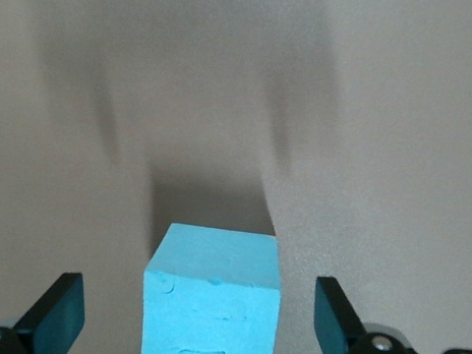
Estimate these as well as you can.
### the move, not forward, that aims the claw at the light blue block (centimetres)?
right 0.5 and up 0.1

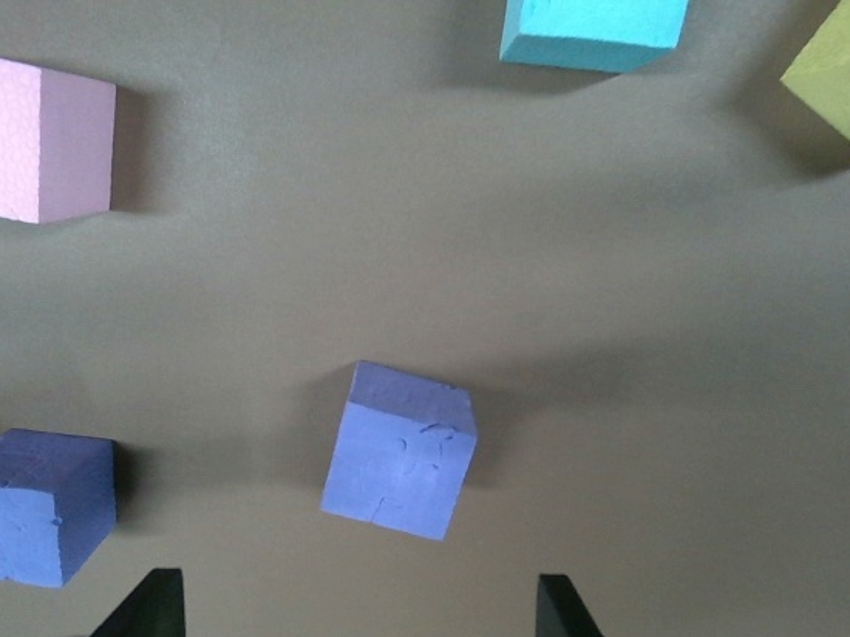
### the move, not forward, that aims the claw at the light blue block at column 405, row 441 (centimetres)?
right 1.3 and up 2.4

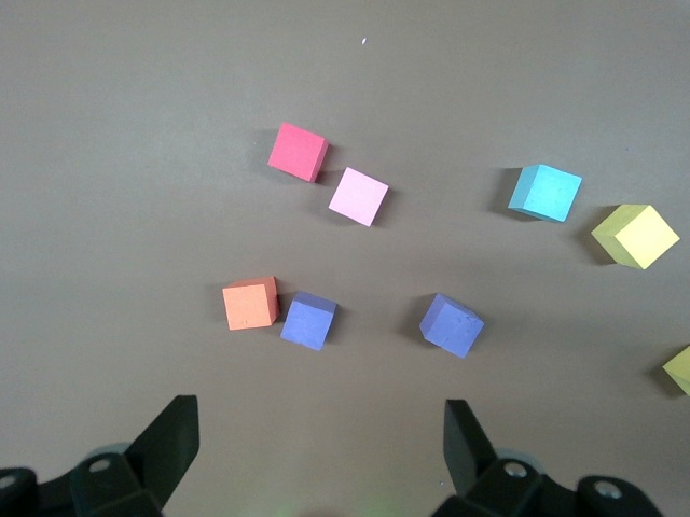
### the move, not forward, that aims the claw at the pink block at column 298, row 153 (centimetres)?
left 5.6 and up 17.1

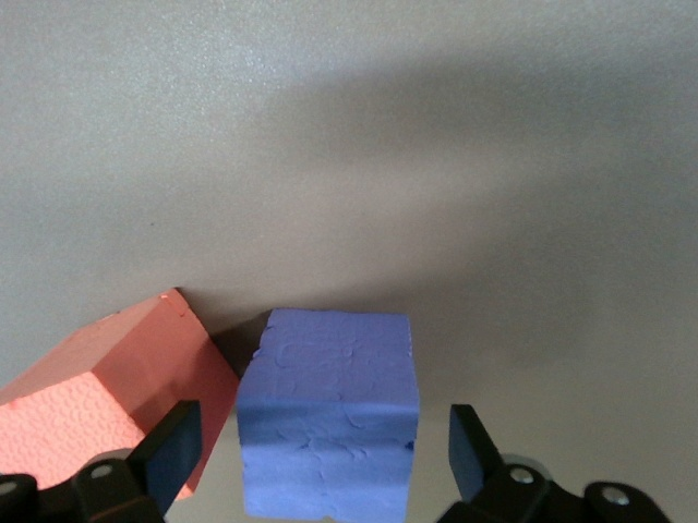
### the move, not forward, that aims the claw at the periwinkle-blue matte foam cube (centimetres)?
right 0.3 and up 2.1

